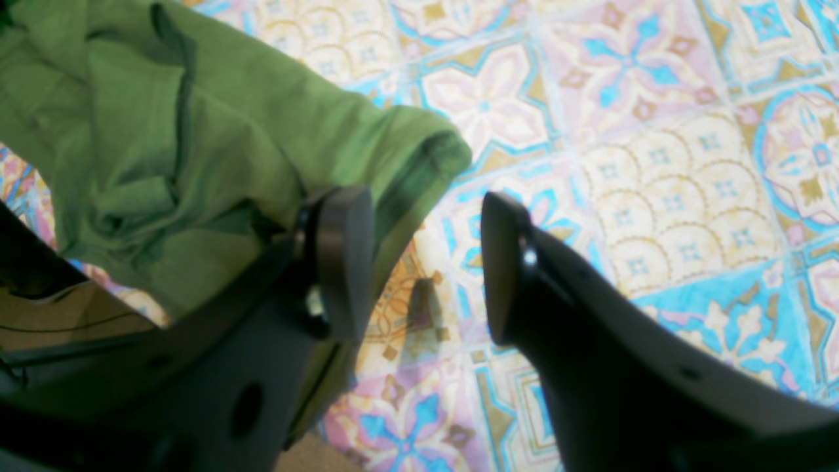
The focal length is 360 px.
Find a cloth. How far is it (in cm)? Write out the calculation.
Pixel: (181, 132)
Opposite edges: (149, 292), (257, 40)
Size in the image = √((257 - 149)² + (292 - 40)²) = 274 px
Actual size ≈ 16.0 cm
Depth = focal length × actual size / size in the image = 360 × 16.0 / 274 = 21.0 cm
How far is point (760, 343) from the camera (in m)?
0.191
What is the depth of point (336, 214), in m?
0.086
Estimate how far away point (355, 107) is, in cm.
20.1
